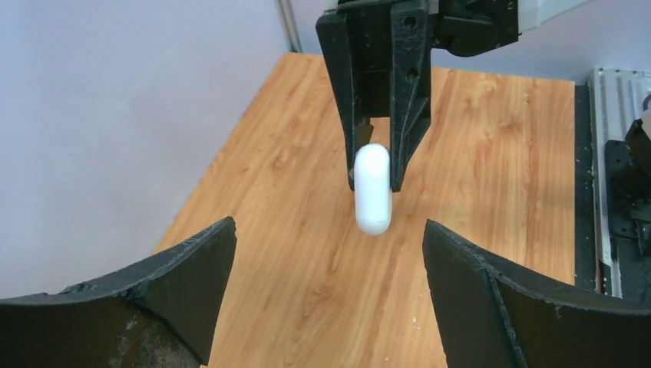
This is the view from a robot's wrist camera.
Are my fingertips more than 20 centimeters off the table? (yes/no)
Yes
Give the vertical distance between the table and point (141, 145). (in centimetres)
16.2 centimeters
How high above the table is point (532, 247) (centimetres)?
0.0 centimeters
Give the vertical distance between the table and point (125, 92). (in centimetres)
24.1 centimeters
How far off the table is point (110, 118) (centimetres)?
23.2 centimeters
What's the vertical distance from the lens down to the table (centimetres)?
54.1 centimeters
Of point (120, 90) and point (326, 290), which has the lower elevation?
Point (326, 290)
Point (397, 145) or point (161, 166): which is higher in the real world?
Point (397, 145)
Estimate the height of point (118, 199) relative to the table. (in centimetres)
13.2 centimeters
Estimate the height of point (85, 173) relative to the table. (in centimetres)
20.5 centimeters
